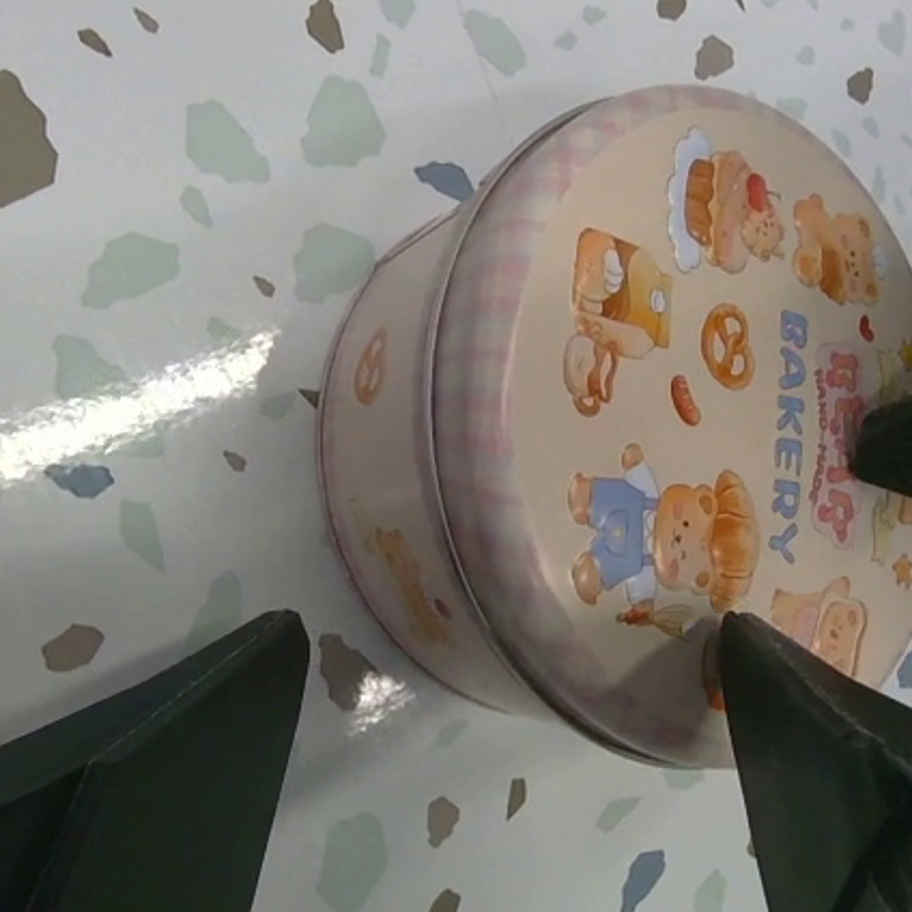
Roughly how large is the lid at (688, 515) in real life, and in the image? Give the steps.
Real span ≈ 12.3 cm
Opposite edges: (682, 86), (692, 764)
Span in the image = √((692 − 682)² + (764 − 86)²) = 678 px
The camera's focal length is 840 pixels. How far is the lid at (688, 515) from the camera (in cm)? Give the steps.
Distance = focal length × real span / span in the image = 840 × 12.3 / 678 = 15.2 cm
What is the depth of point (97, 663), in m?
0.158
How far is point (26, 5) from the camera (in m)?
0.157
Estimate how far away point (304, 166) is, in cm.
18.6
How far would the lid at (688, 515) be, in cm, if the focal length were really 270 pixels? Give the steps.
Distance = focal length × real span / span in the image = 270 × 12.3 / 678 = 4.9 cm
